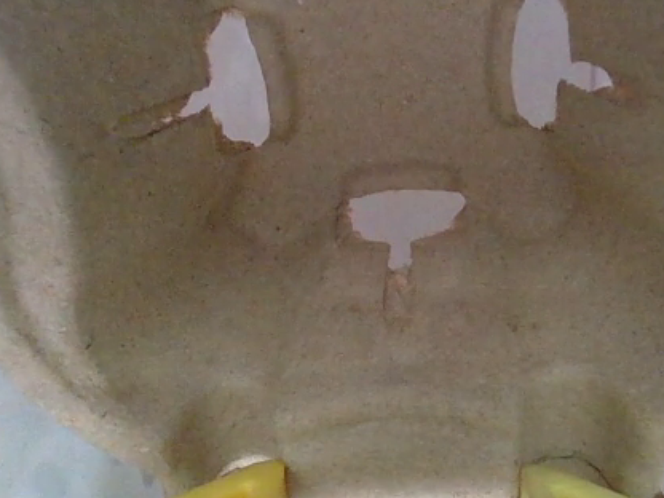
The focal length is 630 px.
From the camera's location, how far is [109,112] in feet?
0.306

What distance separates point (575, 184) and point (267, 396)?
6.3cm

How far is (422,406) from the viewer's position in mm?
86

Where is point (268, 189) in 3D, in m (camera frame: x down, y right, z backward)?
(-0.011, -0.012, -0.123)

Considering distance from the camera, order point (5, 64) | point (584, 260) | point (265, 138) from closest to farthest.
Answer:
point (5, 64) < point (584, 260) < point (265, 138)

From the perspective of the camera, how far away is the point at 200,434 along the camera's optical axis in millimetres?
94

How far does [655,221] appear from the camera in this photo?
0.086m

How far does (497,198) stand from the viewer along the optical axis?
11.7cm

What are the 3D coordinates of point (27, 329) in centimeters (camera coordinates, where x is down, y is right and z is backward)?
(1.1, -4.1, -8.8)

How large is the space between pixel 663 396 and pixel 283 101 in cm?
8.4

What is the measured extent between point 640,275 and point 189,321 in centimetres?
7.0

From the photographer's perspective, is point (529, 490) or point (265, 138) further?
point (265, 138)

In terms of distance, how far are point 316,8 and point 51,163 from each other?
5.8cm

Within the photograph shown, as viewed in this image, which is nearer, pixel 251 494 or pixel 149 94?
pixel 251 494

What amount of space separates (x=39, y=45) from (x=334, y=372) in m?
0.058

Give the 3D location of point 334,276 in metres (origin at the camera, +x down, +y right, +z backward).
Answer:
(0.005, 0.001, -0.111)

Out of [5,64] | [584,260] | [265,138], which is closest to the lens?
[5,64]

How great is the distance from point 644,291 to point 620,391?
1.6 centimetres

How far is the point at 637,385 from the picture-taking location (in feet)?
0.274

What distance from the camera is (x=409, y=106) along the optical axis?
122 millimetres

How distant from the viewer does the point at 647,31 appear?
82mm

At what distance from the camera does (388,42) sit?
0.389 feet

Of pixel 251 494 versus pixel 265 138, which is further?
pixel 265 138
